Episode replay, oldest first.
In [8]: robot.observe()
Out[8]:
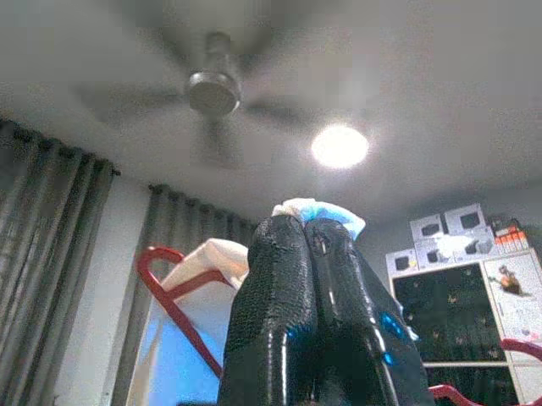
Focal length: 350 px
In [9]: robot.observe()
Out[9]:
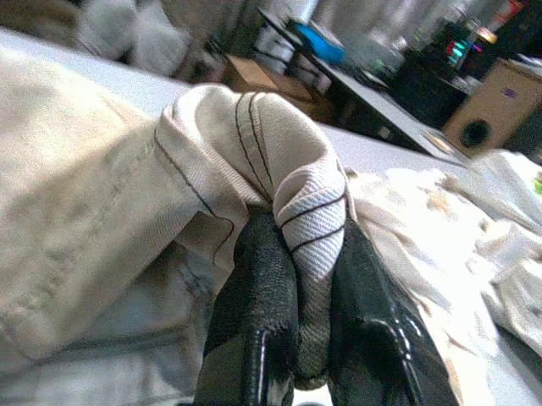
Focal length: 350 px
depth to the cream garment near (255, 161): 9.2cm
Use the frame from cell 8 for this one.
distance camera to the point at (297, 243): 7.5cm
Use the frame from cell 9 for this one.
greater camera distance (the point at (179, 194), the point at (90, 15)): the point at (90, 15)
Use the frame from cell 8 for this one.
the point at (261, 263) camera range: 7.0cm
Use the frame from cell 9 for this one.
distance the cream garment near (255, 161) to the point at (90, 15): 121.1cm
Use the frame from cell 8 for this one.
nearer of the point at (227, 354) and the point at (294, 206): the point at (227, 354)
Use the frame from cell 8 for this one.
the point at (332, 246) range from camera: 7.6cm
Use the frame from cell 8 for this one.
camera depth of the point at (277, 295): 6.1cm
